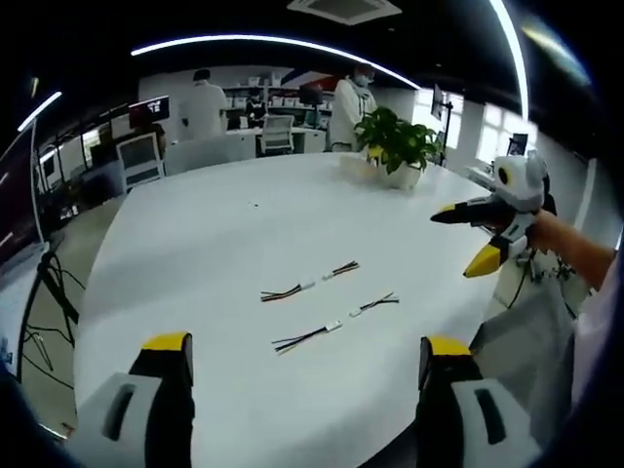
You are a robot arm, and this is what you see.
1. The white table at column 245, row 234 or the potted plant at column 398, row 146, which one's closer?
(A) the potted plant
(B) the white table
(B)
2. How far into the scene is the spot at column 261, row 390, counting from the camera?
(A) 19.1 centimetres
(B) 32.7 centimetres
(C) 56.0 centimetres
(A)
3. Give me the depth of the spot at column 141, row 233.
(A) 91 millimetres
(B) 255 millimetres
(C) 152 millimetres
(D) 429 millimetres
(D)
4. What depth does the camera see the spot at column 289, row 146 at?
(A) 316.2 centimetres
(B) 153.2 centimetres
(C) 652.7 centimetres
(A)
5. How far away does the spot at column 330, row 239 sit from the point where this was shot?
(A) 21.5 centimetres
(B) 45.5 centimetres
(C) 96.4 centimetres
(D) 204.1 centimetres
(B)
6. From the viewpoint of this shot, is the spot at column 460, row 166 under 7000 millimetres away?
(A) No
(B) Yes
(B)
